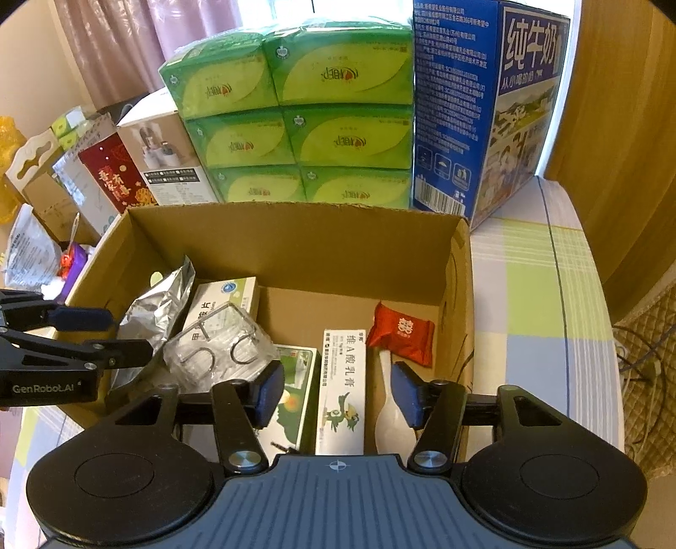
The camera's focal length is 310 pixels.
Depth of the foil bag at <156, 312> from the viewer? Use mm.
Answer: I'd say 293 mm.
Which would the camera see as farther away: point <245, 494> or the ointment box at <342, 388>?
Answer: I think the ointment box at <342, 388>.
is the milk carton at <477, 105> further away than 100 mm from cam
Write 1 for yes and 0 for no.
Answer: 1
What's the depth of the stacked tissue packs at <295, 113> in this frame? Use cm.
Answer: The depth is 29 cm.
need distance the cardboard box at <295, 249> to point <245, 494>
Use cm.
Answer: That's roughly 25 cm.
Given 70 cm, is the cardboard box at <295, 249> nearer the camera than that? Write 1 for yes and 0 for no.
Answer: 1
